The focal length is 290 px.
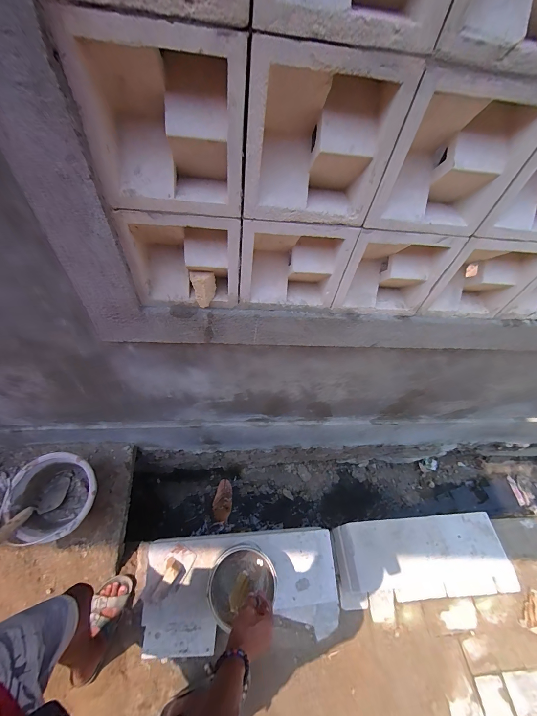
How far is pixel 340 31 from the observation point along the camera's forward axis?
30.7cm

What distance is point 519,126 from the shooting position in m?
0.392

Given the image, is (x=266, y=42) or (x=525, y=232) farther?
(x=525, y=232)

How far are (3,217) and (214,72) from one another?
351 mm

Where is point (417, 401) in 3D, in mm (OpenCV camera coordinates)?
(521, 153, 1026)

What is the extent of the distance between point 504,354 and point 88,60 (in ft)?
3.328

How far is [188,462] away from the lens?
1.311 meters

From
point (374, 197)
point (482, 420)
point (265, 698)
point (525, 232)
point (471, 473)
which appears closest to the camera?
point (374, 197)

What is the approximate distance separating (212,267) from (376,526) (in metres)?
1.027

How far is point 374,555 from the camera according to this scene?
98.1 centimetres

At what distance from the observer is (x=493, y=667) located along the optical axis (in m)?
0.983

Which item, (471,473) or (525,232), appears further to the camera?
(471,473)

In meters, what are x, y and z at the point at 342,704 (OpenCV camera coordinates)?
(0.230, 1.077, 0.913)

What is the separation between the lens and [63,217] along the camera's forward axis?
1.388ft

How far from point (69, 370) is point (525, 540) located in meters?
1.766

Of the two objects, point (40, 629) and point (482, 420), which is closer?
point (40, 629)

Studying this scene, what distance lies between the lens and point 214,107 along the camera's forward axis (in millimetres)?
368

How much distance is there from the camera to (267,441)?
120.0 centimetres

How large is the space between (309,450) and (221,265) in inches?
38.64

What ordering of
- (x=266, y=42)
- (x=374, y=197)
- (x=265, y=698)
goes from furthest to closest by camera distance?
1. (x=265, y=698)
2. (x=374, y=197)
3. (x=266, y=42)

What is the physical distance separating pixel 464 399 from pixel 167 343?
997 mm

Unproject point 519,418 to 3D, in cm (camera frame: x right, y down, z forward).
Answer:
(101.5, 24.5, 119.1)

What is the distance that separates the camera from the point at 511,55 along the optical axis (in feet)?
1.077
